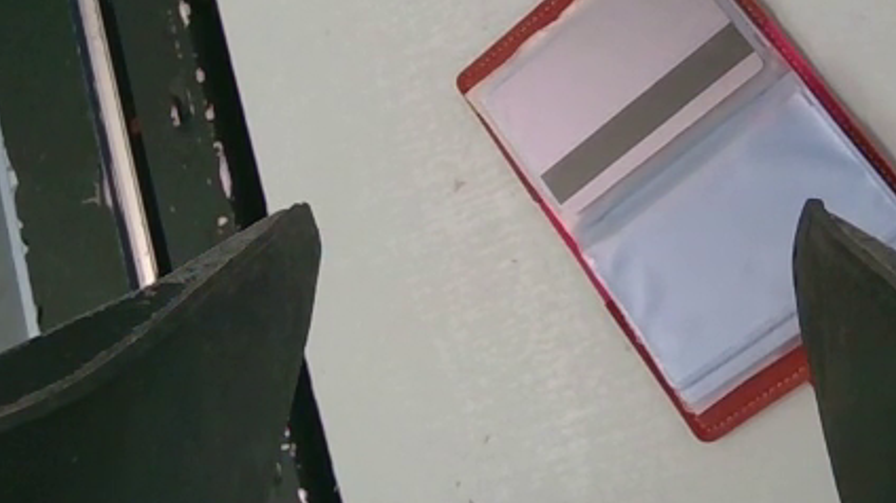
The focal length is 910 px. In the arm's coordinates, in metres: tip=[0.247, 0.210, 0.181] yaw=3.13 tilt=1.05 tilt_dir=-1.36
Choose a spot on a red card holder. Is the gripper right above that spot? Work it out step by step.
Red card holder: pixel (706, 170)
Where the gripper would land: (725, 231)
Offset right in the picture ~ -0.006 m
Offset up in the picture ~ 0.020 m
Picture right, in the arm's axes = (cos(yaw), sin(yaw)) = (cos(3.13), sin(3.13)) = (-1.000, 0.012)
Picture up, in the arm's axes = (-sin(yaw), cos(yaw)) = (-0.012, -1.000)
Move = offset right * picture right + offset up * picture up = -0.006 * (-1.000, 0.012) + 0.020 * (-0.012, -1.000) = (0.006, -0.020) m
Goal = tip + move = (0.247, 0.210) + (0.006, -0.020) = (0.253, 0.190) m
Length of the move = sqrt(0.006**2 + (-0.020)**2) = 0.021 m
Lined up (within 0.02 m)? 0.021 >= 0.02, so no
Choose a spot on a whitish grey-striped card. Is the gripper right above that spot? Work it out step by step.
Whitish grey-striped card: pixel (618, 72)
Where the gripper would land: (725, 231)
Offset right in the picture ~ -0.037 m
Offset up in the picture ~ 0.055 m
Picture right, in the arm's axes = (cos(yaw), sin(yaw)) = (cos(3.13), sin(3.13)) = (-1.000, 0.012)
Picture up, in the arm's axes = (-sin(yaw), cos(yaw)) = (-0.012, -1.000)
Move = offset right * picture right + offset up * picture up = -0.037 * (-1.000, 0.012) + 0.055 * (-0.012, -1.000) = (0.036, -0.055) m
Goal = tip + move = (0.247, 0.210) + (0.036, -0.055) = (0.283, 0.155) m
Length of the move = sqrt(0.036**2 + (-0.055)**2) = 0.066 m
Lined up (within 0.02 m)? 0.066 >= 0.02, so no
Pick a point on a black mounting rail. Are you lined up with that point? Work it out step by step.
Black mounting rail: pixel (144, 1)
Where the gripper would land: (725, 231)
Offset right in the picture ~ -0.262 m
Offset up in the picture ~ 0.101 m
Picture right, in the arm's axes = (cos(yaw), sin(yaw)) = (cos(3.13), sin(3.13)) = (-1.000, 0.012)
Picture up, in the arm's axes = (-sin(yaw), cos(yaw)) = (-0.012, -1.000)
Move = offset right * picture right + offset up * picture up = -0.262 * (-1.000, 0.012) + 0.101 * (-0.012, -1.000) = (0.261, -0.104) m
Goal = tip + move = (0.247, 0.210) + (0.261, -0.104) = (0.508, 0.106) m
Length of the move = sqrt(0.261**2 + (-0.104)**2) = 0.281 m
Lined up (within 0.02 m)? 0.281 >= 0.02, so no
